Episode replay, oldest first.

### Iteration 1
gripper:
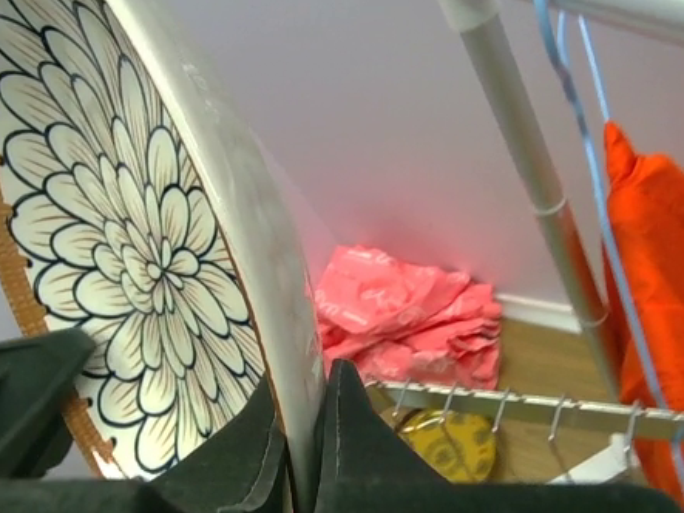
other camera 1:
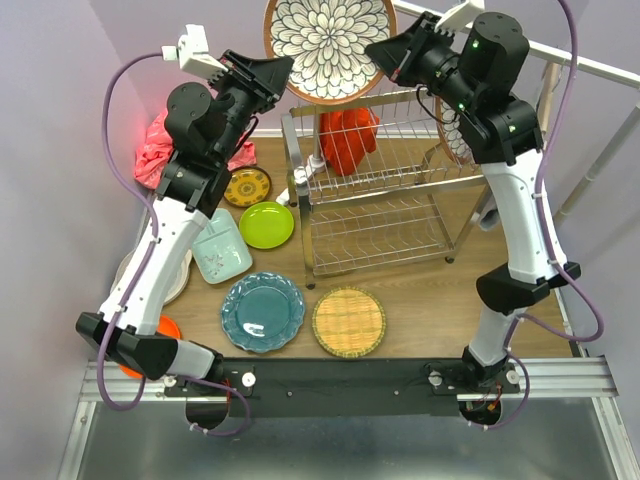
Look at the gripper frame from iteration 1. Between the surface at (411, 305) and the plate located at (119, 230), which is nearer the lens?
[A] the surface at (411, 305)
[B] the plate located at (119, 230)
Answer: [B]
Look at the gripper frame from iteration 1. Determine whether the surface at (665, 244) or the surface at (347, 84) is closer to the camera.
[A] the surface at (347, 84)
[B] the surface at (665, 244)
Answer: [B]

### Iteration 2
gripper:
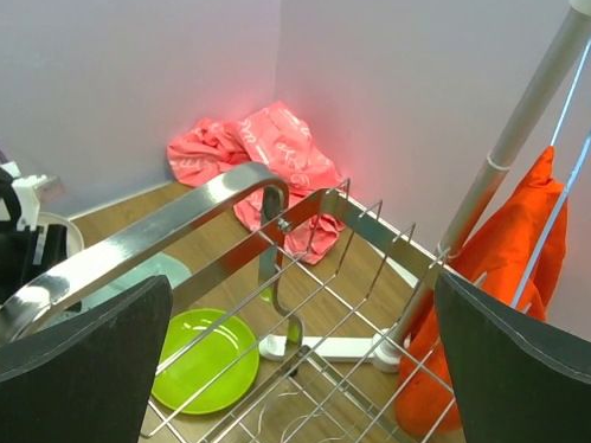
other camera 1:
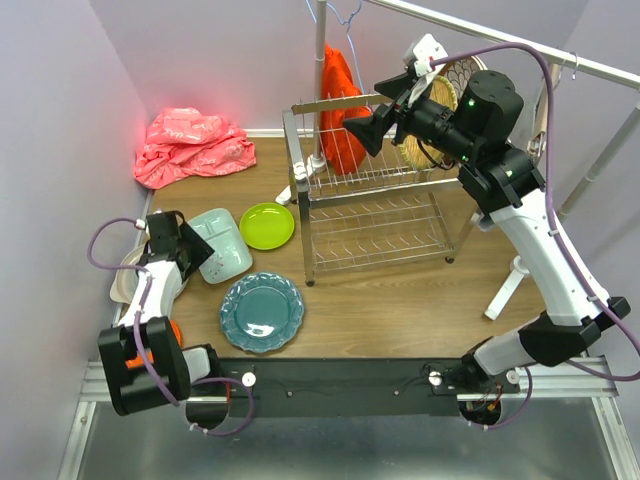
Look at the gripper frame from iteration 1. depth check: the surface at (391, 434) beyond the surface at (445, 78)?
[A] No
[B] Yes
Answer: [A]
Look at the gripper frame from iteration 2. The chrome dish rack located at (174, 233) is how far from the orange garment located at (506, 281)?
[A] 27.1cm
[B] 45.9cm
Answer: [A]
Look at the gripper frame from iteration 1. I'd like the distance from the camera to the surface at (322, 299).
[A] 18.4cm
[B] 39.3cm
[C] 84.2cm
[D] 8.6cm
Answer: [C]
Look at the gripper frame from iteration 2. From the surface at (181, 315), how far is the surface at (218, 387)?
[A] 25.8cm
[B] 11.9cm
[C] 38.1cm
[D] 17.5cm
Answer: [B]
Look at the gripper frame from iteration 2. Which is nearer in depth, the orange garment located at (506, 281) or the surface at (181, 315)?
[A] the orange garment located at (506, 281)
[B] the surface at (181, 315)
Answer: [A]
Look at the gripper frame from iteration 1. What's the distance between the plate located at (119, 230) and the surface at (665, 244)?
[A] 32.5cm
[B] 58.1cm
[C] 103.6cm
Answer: [A]
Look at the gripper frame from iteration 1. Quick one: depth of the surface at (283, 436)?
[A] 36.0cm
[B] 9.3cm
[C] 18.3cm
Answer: [B]
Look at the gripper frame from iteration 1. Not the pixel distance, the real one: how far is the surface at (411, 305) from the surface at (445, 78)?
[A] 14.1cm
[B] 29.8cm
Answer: [B]
